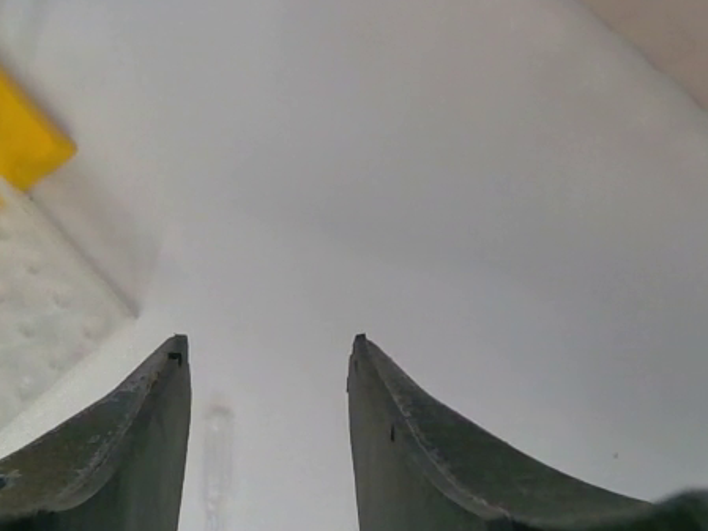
**Length of the straight line joining pixel <612, 476> and pixel <54, 435>?
A. 29.0 centimeters B. 48.3 centimeters C. 80.4 centimeters**
A

**What's the camera's distance to pixel <133, 410>?
A. 16.4 centimeters B. 3.4 centimeters C. 9.7 centimeters D. 5.7 centimeters**
C

**Which one is more distant from the lens: pixel <418, 519> or pixel <612, 476>?
A. pixel <612, 476> B. pixel <418, 519>**
A

**Check which of pixel <246, 490> and pixel <54, 435> is farther from the camera.
A. pixel <246, 490> B. pixel <54, 435>**
A

